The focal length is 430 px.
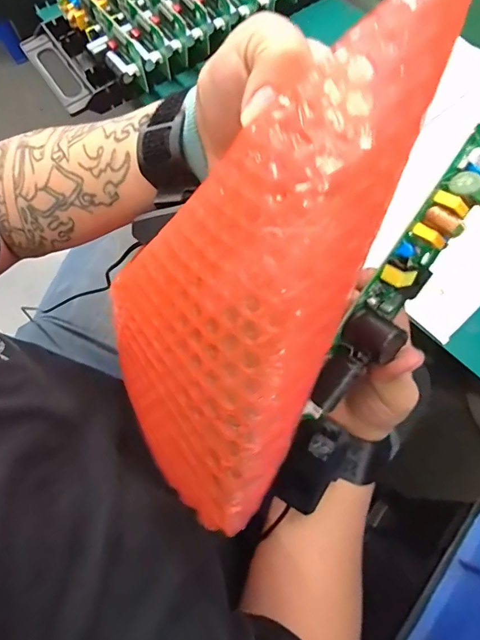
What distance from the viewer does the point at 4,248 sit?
0.321 metres

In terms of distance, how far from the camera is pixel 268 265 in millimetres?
146

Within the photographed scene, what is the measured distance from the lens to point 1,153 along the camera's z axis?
11.32 inches

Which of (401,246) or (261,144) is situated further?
(401,246)

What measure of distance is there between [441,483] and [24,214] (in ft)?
3.040

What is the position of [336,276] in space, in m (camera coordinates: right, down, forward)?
(0.032, -0.016, 0.148)

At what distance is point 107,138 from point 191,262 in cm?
14.3

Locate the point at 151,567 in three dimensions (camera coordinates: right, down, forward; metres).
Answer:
(-0.045, 0.121, 0.217)

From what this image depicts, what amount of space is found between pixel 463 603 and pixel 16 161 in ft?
1.874

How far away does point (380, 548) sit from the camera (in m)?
0.679

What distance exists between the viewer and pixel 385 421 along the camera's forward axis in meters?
0.298

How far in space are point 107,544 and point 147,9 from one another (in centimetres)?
53.6

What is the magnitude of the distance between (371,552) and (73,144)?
69.9 centimetres

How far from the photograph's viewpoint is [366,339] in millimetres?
245

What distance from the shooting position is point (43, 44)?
1.617 ft

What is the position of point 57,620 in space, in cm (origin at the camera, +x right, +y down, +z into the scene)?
(-7.2, 11.7, 16.9)

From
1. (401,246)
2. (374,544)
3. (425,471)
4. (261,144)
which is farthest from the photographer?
(425,471)

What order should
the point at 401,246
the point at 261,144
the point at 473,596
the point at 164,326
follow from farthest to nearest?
the point at 473,596
the point at 401,246
the point at 164,326
the point at 261,144

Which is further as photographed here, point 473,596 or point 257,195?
point 473,596

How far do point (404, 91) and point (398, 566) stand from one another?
0.636 m

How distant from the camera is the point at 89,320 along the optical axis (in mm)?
550

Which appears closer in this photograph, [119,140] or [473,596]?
[119,140]

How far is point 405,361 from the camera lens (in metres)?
0.250
